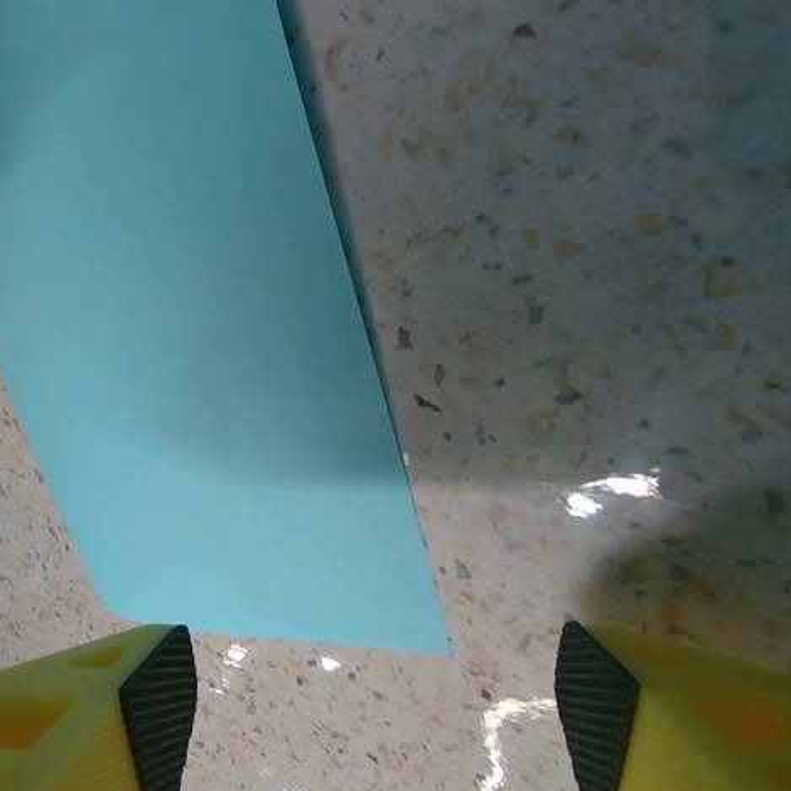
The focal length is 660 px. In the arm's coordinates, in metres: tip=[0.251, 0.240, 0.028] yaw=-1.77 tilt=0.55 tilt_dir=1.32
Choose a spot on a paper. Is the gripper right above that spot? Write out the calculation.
Paper: at (162, 338)
Spot straight below the gripper: (440, 576)
Error right in the picture ≈ -0.057 m
Error up in the picture ≈ 0.032 m
Picture right, in the arm's axes = (cos(yaw), sin(yaw)) = (cos(-1.77), sin(-1.77)) = (-0.198, -0.980)
Picture up, in the arm's axes = (-sin(yaw), cos(yaw)) = (0.980, -0.198)
Move = error right · picture right + error up · picture up = -0.057 · (-0.198, -0.980) + 0.032 · (0.980, -0.198) = (0.043, 0.050) m
Target = tip + move = (0.251, 0.240) + (0.043, 0.050) = (0.294, 0.290) m
Length of the move = √(0.043² + 0.050²) = 0.066 m
Lined up (within 0.02 m)? 0.066 ≥ 0.02, so no
